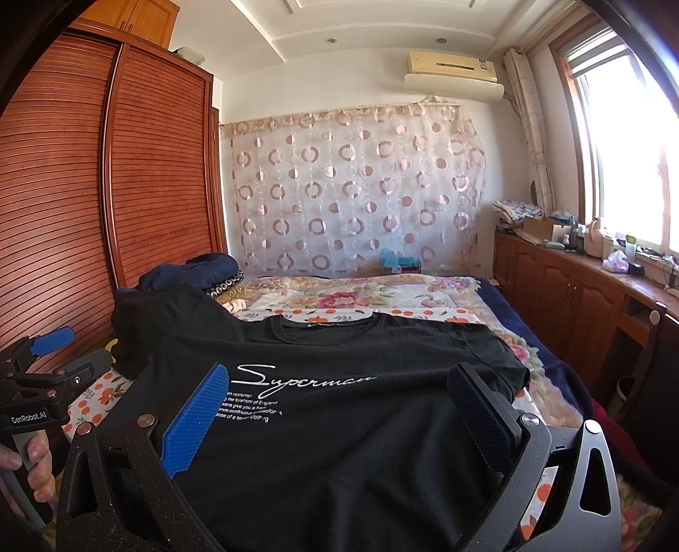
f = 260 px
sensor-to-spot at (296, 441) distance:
0.226 m.
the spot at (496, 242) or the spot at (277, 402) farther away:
The spot at (496, 242).
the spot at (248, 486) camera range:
0.169 m.
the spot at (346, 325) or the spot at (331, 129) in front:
The spot at (346, 325).
